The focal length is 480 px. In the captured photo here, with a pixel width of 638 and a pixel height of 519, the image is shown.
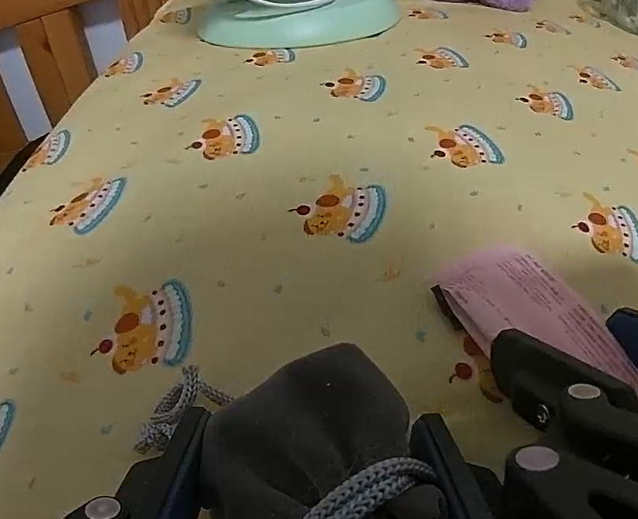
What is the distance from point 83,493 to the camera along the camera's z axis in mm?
111

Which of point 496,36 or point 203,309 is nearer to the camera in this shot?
point 203,309

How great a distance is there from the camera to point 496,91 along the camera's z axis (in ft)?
0.862

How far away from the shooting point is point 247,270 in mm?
168

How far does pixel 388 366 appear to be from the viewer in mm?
139

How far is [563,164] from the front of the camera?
20.9 cm

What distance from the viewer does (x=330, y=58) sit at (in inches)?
11.83

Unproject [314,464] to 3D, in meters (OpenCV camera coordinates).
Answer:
(-0.001, 0.039, 0.084)

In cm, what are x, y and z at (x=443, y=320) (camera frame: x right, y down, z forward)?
(4.0, 1.9, 14.9)

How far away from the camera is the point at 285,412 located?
0.093 metres

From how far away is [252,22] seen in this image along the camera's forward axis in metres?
0.324

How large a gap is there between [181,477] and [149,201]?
0.145 metres

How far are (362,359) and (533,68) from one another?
0.926 feet

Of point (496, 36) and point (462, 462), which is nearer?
point (462, 462)

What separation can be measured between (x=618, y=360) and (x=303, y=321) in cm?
10.3

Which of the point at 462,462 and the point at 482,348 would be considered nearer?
the point at 462,462

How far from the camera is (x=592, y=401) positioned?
0.247 feet

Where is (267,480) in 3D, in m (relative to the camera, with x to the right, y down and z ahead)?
(-0.010, 0.043, 0.085)

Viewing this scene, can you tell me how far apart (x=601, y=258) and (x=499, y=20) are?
301mm

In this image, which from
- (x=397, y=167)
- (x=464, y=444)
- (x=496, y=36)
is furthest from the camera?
(x=496, y=36)

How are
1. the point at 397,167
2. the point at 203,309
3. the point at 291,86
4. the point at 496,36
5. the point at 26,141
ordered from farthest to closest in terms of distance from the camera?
the point at 26,141, the point at 496,36, the point at 291,86, the point at 397,167, the point at 203,309

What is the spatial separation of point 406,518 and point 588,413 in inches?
1.48

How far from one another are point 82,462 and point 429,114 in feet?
0.737
